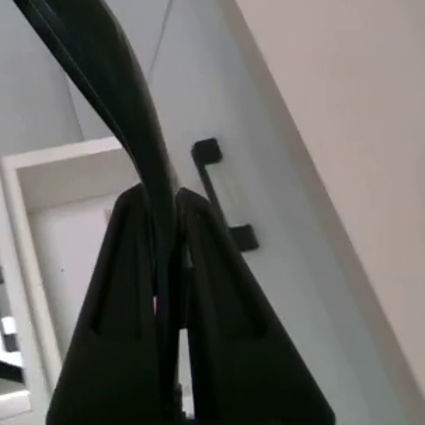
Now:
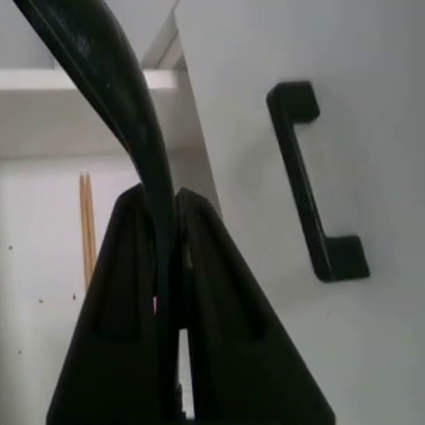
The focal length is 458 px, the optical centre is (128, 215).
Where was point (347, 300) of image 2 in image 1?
[255, 264]
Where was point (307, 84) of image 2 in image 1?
[213, 140]
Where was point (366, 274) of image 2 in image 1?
[256, 246]
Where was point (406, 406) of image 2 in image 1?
[287, 318]
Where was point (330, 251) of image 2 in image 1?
[234, 237]
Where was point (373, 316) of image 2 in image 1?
[266, 270]
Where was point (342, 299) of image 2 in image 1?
[253, 264]
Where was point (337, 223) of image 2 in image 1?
[241, 219]
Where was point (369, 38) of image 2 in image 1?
[231, 115]
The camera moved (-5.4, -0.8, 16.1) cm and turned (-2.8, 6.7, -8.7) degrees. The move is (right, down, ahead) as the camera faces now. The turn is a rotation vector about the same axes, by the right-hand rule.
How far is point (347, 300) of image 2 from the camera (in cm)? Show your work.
Match in image 1: (255, 264)
Lens distortion: small
Corrected for the turn = (255, 264) rotated by (2.8, -6.7, 8.7) degrees = (192, 255)
Shift in x = 192 − 347 = -155 px
Pixels from centre = 192 − 128 = 64 px
Depth = (focal length × move right − pixels from centre × move ahead) / shift = (458 × (-5.4) − 64 × 16.1) / (-155) = (-2473.2 − 1030.4) / (-155) = -3503.6 / (-155) = 22.6 cm
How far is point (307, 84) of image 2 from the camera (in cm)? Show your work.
Match in image 1: (213, 140)
Lens distortion: small
Corrected for the turn = (213, 140) rotated by (2.8, -6.7, 8.7) degrees = (171, 128)
Shift in x = 171 − 307 = -136 px
Pixels from centre = 171 − 128 = 43 px
Depth = (focal length × move right − pixels from centre × move ahead) / shift = (458 × (-5.4) − 43 × 16.1) / (-136) = (-2473.2 − 692.3) / (-136) = -3165.5 / (-136) = 23.3 cm
